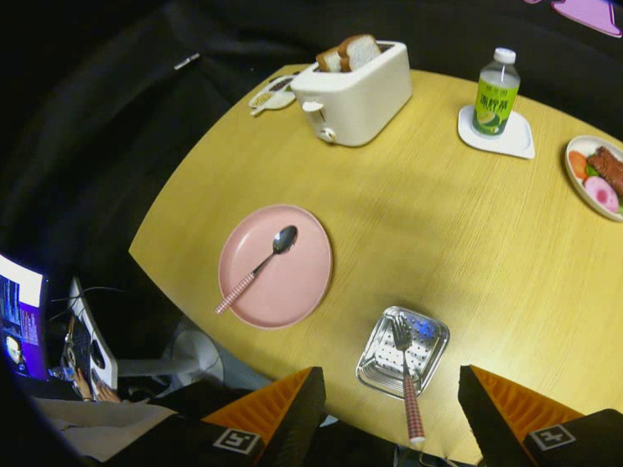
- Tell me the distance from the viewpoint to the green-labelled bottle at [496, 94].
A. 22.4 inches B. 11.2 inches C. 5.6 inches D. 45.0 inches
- B. 11.2 inches
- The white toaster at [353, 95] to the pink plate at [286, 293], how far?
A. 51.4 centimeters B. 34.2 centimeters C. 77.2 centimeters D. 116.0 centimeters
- B. 34.2 centimeters
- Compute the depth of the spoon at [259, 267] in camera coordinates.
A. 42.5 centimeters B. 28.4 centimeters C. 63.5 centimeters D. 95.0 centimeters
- A. 42.5 centimeters
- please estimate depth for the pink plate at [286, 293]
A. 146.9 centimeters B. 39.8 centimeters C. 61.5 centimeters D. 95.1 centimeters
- B. 39.8 centimeters
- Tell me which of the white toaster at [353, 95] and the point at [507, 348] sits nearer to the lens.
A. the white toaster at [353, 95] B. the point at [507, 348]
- B. the point at [507, 348]
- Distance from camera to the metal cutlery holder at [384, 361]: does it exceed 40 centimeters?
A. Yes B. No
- B. No
